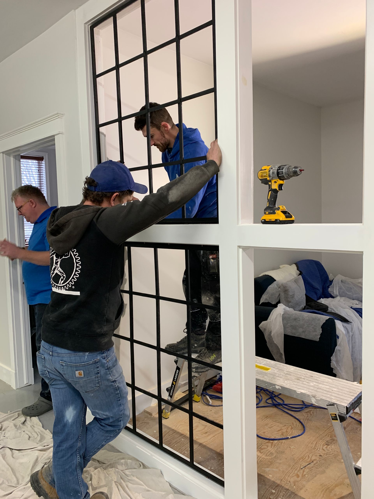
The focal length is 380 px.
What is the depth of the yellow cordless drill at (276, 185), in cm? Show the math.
Edges: (280, 165), (280, 224)
True size ≈ 24.4 cm
Apparent size = 224 − 165 = 59 px
Distance = focal length × true size / apparent size = 380 × 24.4 / 59 = 157.2 cm
